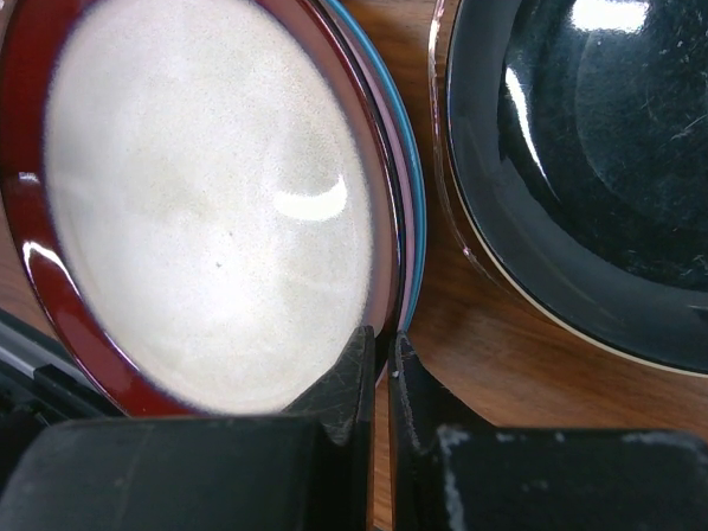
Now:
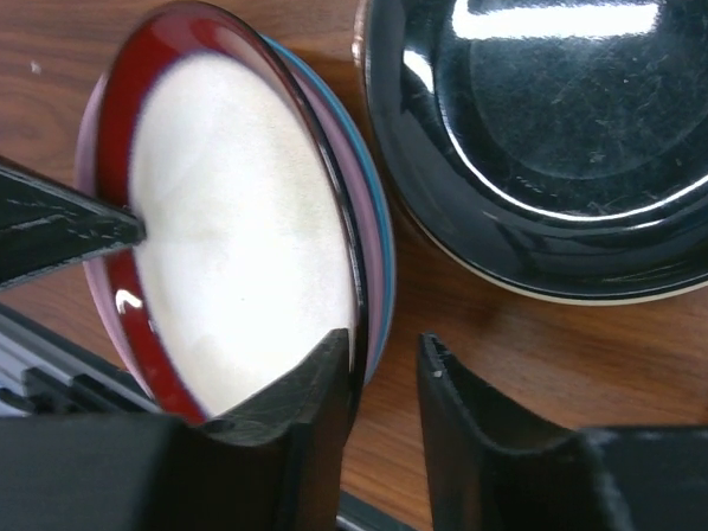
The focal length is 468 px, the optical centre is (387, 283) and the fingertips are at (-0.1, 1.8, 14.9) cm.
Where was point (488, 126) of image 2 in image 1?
[586, 148]
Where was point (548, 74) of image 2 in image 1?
[678, 101]
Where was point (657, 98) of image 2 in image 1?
out of view
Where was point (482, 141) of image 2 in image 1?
[575, 164]
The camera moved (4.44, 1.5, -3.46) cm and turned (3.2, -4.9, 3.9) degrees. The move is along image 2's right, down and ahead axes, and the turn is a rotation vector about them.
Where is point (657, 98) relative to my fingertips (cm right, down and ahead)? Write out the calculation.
Same point in image 1: out of view, so can't triangulate
Depth by eye ≈ 13.0 cm
Right of the camera = (x − centre x) × depth / focal length = (657 − 387) × 13.0 / 468 = 7.5 cm
Down from the camera = (y − centre y) × depth / focal length = (98 − 283) × 13.0 / 468 = -5.1 cm
From the fingertips = (right, down, depth) − fingertips = (7.5, -5.1, 13.0) − (-0.1, 1.8, 14.9) = (7.6, -6.9, -1.9) cm
Is that point where the fingertips would close? no
